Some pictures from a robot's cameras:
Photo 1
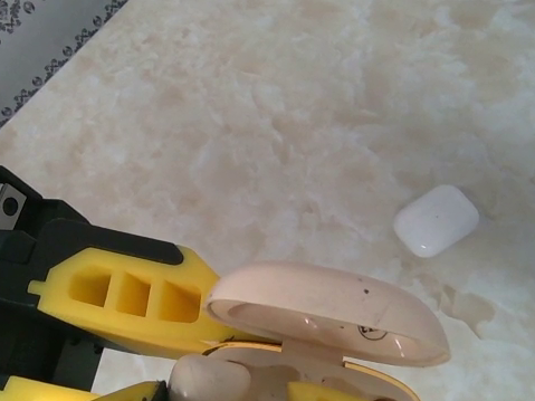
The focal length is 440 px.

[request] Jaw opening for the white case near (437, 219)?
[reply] 5.9 cm
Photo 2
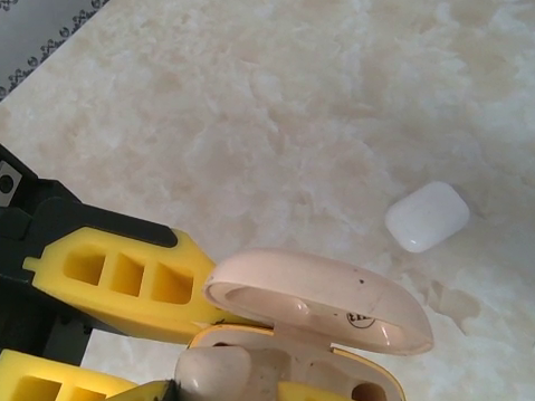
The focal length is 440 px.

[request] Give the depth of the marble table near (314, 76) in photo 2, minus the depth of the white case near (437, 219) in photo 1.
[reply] 9.1 cm
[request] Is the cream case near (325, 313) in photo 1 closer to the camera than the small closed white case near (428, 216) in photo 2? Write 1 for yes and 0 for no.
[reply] 1
